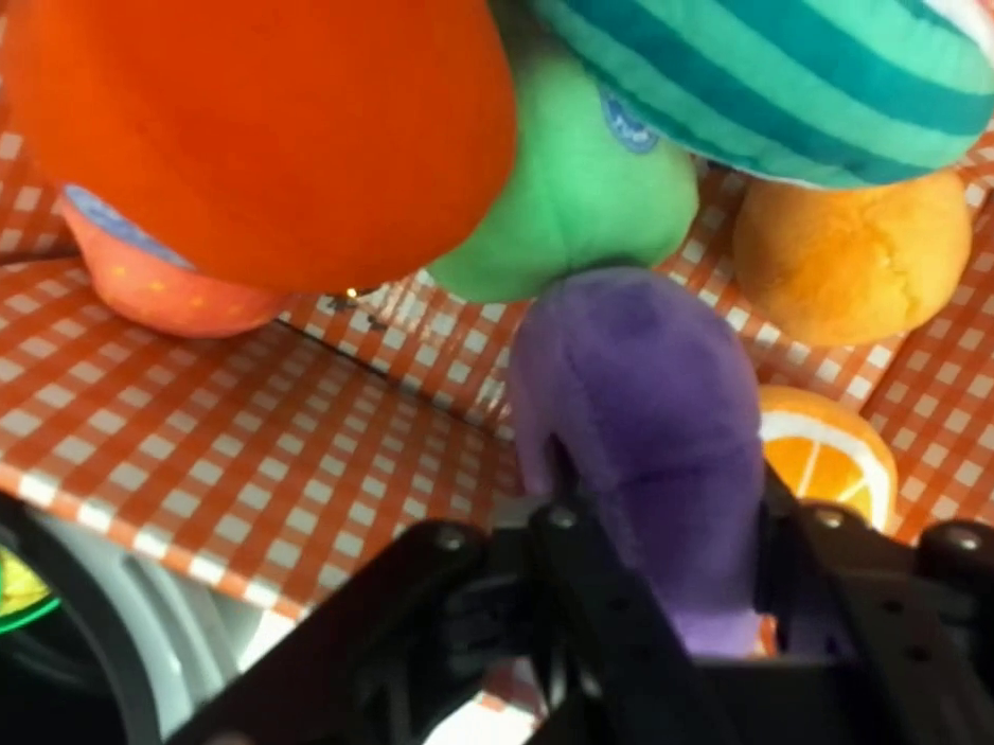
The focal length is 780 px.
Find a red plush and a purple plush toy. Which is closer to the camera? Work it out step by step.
Red plush: pixel (265, 137), depth ≈ 10.2 cm
Purple plush toy: pixel (642, 382), depth ≈ 14.0 cm
Depths: 10.2 < 14.0
Closer: red plush
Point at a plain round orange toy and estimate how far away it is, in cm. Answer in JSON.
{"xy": [854, 261], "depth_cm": 18.7}
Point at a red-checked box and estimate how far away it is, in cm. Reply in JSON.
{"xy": [330, 457], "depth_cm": 18.0}
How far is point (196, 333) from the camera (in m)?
0.183
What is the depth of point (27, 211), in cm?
17.4
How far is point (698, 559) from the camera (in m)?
0.133
